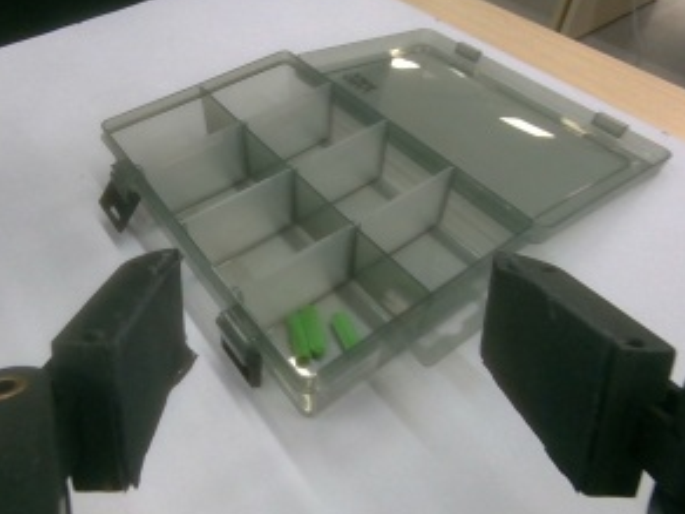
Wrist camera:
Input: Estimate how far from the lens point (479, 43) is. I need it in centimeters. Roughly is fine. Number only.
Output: 42
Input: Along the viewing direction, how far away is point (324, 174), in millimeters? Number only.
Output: 272
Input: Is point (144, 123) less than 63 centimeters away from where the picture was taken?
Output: Yes.
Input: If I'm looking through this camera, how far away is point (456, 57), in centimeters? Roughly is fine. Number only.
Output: 38
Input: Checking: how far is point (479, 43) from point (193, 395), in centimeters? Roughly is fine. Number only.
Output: 35
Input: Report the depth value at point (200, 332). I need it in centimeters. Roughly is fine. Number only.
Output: 24
